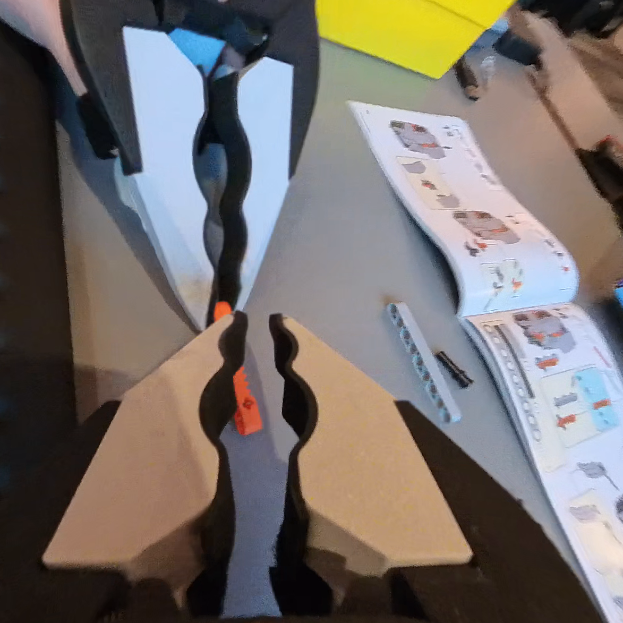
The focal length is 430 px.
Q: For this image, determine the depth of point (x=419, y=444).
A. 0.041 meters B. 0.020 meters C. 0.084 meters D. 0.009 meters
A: C.
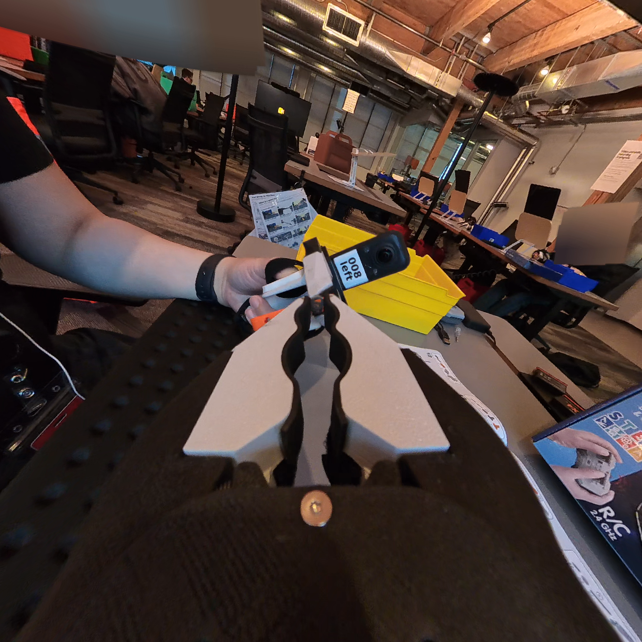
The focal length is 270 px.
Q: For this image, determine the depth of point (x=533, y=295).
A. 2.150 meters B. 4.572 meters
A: A.
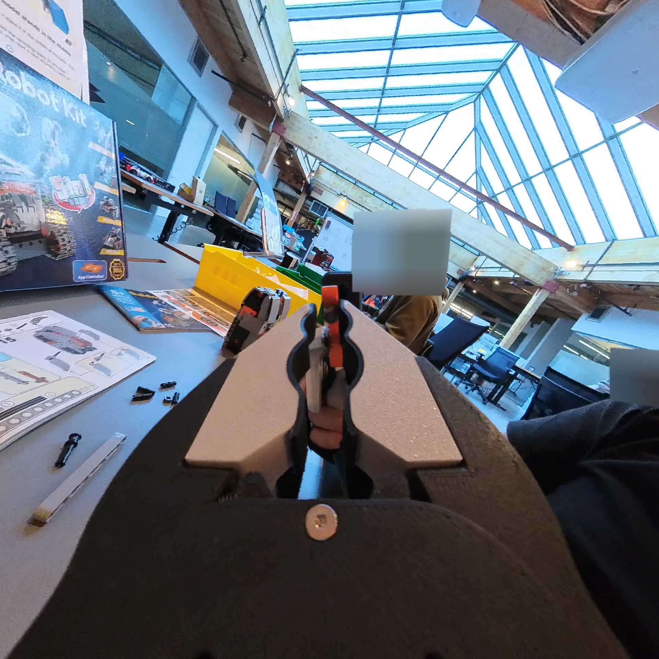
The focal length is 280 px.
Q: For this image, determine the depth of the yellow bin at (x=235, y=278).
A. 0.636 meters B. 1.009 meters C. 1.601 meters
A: A.
